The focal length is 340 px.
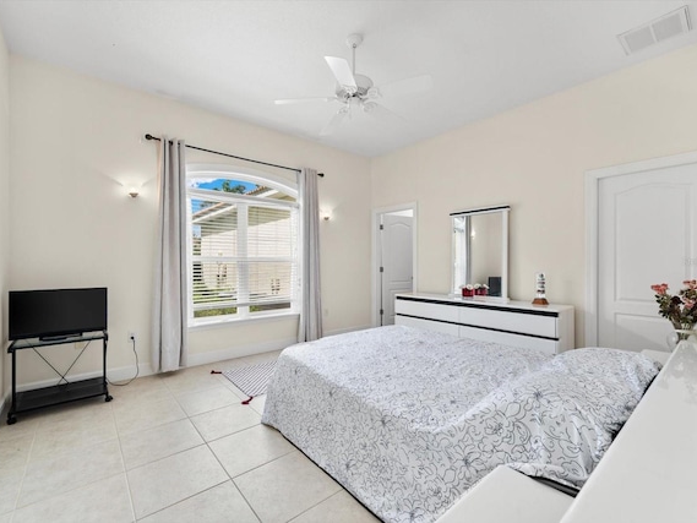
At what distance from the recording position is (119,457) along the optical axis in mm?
2092

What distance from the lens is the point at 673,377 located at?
44.7 inches

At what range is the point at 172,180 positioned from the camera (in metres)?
3.63

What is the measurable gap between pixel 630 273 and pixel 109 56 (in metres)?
5.20

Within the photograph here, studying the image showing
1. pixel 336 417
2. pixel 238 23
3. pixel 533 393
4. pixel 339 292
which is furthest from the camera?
pixel 339 292

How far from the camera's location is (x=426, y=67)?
10.4 ft

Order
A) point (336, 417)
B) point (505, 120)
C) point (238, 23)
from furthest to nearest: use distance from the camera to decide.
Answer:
1. point (505, 120)
2. point (238, 23)
3. point (336, 417)

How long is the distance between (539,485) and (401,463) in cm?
73

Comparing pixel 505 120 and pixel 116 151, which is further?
pixel 505 120

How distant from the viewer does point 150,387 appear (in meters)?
3.22

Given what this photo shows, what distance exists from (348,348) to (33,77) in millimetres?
3730

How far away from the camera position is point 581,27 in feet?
8.78

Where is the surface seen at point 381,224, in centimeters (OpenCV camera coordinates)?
(55, -62, 574)

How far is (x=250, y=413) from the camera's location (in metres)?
2.73

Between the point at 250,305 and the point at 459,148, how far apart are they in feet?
11.6

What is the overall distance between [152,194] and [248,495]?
3148mm

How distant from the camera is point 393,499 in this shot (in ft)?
5.08

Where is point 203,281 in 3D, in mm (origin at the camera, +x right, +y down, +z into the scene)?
(-1785, 243, 4078)

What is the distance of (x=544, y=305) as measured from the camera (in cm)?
358

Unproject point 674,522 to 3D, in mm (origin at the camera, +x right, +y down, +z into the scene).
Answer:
(460, 370, 493)

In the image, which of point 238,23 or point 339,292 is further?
point 339,292

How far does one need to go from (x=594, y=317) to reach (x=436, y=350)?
2.08 meters
